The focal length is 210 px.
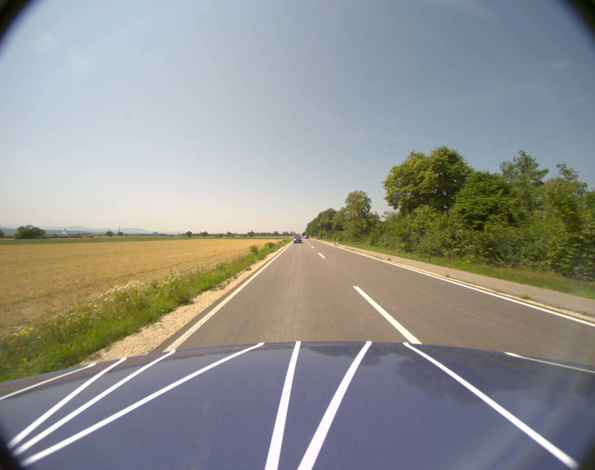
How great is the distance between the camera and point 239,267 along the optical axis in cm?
1160

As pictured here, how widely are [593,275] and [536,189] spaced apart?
32591mm

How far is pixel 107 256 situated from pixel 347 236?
36.0 metres

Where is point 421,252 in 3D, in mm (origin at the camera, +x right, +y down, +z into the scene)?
(9355, 1170, 15875)

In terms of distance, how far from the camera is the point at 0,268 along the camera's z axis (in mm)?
12132

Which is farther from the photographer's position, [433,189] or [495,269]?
[433,189]

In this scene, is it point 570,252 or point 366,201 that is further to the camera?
point 366,201

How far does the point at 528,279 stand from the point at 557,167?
104 ft

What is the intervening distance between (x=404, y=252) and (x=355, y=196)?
34324mm

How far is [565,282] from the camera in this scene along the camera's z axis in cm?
684

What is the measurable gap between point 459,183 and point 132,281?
2461 centimetres

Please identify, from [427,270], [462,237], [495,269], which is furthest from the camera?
[462,237]

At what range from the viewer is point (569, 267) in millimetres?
7197

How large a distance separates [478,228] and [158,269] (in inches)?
864

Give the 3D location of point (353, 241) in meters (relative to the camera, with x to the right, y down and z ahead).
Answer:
(9.54, 0.77, 36.07)

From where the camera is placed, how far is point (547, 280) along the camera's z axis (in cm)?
724

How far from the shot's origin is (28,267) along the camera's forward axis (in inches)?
495

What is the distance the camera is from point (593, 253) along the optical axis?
21.9ft

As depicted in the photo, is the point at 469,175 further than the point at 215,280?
Yes

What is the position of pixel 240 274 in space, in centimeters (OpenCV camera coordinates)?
(-274, 177, 989)

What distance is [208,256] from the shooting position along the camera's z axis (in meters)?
17.6

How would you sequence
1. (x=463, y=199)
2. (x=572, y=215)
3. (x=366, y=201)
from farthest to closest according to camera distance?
(x=366, y=201) → (x=463, y=199) → (x=572, y=215)

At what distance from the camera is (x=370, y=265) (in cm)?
1154
